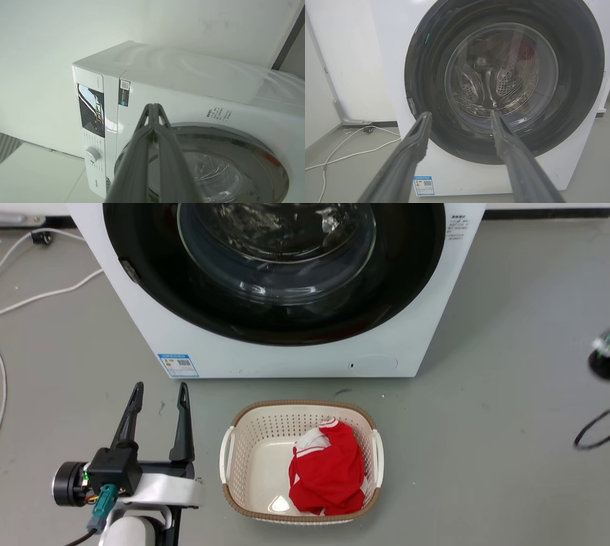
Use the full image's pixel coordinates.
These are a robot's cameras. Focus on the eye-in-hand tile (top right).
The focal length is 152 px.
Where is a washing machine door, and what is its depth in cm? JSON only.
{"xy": [579, 77], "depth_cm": 36.8}
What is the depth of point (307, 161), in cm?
83.5
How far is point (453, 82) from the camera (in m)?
0.43
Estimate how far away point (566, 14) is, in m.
0.31
